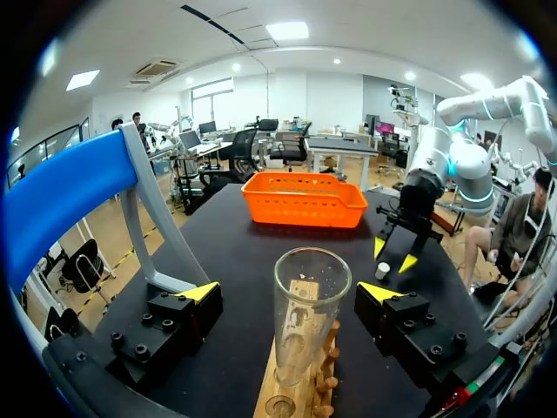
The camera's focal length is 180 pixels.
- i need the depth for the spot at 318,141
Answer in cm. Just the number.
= 188.7
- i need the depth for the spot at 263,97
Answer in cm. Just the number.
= 439.9
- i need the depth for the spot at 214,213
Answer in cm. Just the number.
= 50.0
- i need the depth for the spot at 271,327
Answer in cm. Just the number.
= 22.3
